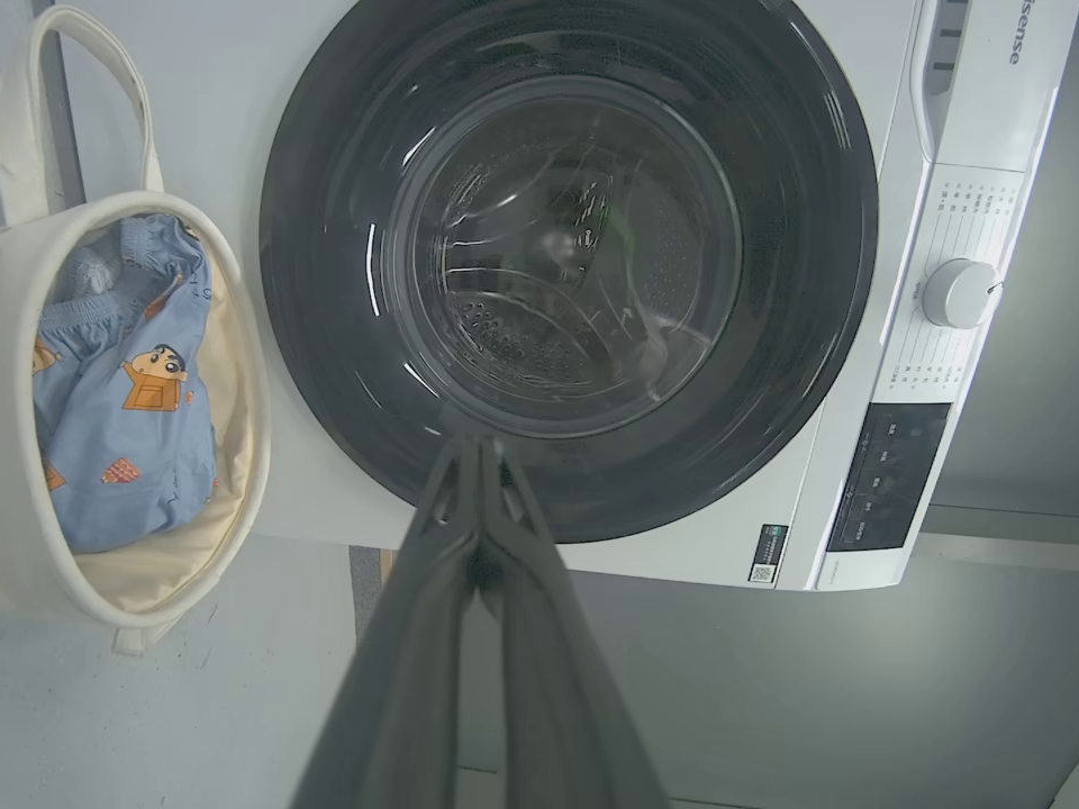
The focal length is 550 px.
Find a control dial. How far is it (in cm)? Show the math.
Position in the image: (958, 292)
Endpoints: (948, 327), (966, 257)
Size in pixels = sqrt((966 - 948)^2 + (327 - 257)^2) = 72 px
Physical size ≈ 6.0 cm
Depth = focal length * physical size / size in pixels = 550 * 6.0 / 72 = 45.8 cm
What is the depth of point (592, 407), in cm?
55.6
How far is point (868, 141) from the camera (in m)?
0.413
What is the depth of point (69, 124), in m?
0.494
